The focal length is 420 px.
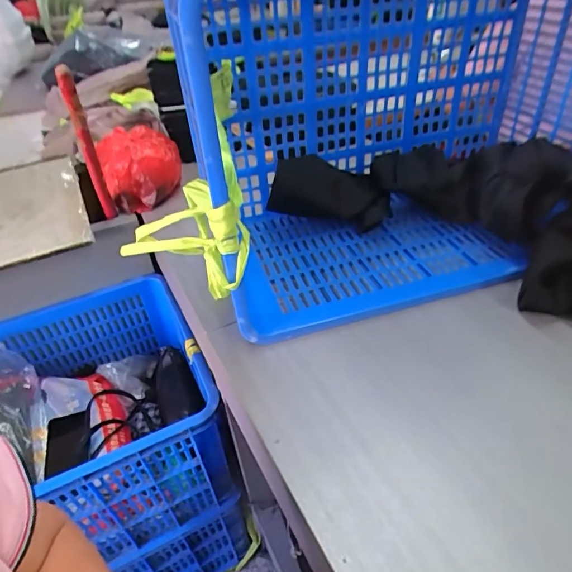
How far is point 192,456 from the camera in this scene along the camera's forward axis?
70.1 cm

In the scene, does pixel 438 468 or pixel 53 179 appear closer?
pixel 438 468

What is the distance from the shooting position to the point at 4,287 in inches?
35.79

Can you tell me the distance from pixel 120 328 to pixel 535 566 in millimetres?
844

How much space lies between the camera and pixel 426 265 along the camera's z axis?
651mm

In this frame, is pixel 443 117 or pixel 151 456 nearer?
pixel 151 456

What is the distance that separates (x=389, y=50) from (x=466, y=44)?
0.484 feet

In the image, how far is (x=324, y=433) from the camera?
1.528 feet

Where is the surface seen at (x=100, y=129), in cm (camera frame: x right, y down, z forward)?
(-46.8, -39.3, 106.7)

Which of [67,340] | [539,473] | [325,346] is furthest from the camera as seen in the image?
[67,340]

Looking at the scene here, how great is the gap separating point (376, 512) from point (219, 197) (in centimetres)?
34.5

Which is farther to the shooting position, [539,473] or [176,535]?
[176,535]

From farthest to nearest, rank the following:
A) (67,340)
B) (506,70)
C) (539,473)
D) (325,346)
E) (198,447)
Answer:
(67,340), (506,70), (198,447), (325,346), (539,473)

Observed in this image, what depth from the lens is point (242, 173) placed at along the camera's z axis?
746mm

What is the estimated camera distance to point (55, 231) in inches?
30.92

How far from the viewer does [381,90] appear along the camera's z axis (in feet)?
2.400

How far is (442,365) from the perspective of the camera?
504mm

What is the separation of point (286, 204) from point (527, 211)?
1.246 feet

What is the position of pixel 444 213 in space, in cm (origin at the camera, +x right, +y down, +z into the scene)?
(27.9, -12.8, 74.7)

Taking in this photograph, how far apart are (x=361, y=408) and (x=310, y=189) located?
1.262ft

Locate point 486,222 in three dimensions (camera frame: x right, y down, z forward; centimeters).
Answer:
(32.3, -10.3, 68.3)

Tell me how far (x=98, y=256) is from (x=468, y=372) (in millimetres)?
752

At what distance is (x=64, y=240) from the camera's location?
77.4 cm
